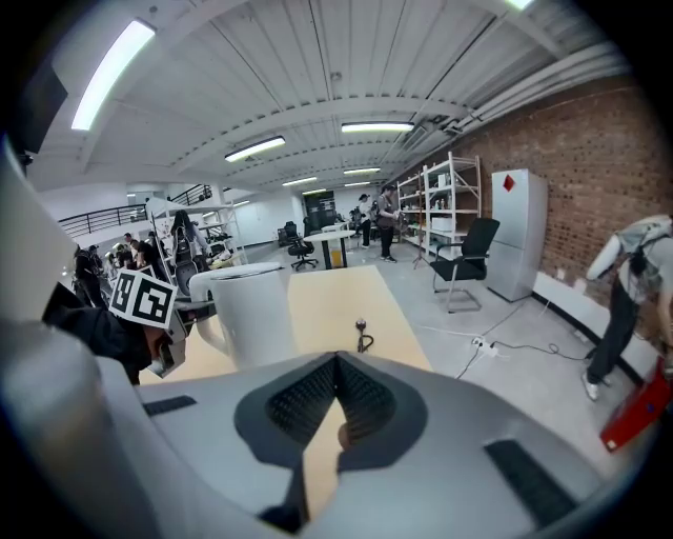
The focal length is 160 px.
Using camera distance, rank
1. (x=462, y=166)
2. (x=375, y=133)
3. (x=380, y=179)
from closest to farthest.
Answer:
(x=462, y=166), (x=375, y=133), (x=380, y=179)

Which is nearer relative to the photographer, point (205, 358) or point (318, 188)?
point (205, 358)

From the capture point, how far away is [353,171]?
4.74m

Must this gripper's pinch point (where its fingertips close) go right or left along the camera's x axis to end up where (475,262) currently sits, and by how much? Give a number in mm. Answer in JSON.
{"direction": "right", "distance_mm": 1557}

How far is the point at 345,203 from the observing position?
18.009ft

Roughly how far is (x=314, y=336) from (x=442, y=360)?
124.4 centimetres

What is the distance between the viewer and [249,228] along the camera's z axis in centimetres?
544.1

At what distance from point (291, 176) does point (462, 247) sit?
5.50 meters

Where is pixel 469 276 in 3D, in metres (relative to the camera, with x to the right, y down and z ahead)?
(1.321, 0.045, 1.321)

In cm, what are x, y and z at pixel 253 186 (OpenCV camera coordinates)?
(-296.4, -301.7, 486.2)

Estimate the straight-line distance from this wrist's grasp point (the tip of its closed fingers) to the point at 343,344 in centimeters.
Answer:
35.2

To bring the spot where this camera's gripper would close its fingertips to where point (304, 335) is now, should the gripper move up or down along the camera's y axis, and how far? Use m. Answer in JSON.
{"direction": "down", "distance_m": 0.151}

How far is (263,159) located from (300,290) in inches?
172.03

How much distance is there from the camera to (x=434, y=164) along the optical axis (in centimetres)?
278.6

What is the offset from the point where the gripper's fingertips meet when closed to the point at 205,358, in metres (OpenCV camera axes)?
(-0.404, 0.217, 0.266)

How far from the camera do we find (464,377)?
86.9 cm

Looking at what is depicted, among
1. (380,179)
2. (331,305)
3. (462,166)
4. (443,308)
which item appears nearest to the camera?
(331,305)

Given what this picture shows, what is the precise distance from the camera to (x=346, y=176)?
5.08 metres

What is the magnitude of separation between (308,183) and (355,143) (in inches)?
90.99

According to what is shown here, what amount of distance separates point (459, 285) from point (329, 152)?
437.1cm

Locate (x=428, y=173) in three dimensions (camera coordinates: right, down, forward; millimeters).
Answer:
(1915, -2077, 2757)

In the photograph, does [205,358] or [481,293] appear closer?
[205,358]

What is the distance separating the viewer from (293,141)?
9.396 feet

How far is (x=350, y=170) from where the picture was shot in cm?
473.0

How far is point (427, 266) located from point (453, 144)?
2.71 meters

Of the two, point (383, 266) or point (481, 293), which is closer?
point (481, 293)

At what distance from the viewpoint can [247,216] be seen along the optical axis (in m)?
5.28
